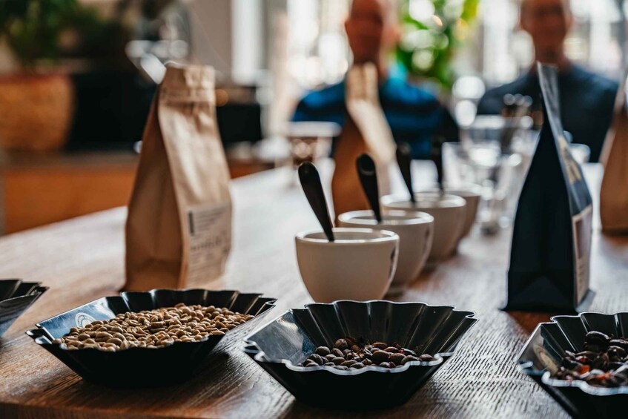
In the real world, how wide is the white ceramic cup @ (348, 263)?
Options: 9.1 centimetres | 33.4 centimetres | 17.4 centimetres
9.1 centimetres
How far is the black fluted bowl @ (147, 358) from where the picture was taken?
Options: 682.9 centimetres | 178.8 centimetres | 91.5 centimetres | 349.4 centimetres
91.5 centimetres
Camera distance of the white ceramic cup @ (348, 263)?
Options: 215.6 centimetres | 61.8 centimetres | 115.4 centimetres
115.4 centimetres
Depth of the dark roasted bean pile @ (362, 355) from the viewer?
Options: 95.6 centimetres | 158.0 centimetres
95.6 centimetres
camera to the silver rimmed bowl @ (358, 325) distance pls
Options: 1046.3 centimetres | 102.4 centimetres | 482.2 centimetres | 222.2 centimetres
102.4 centimetres
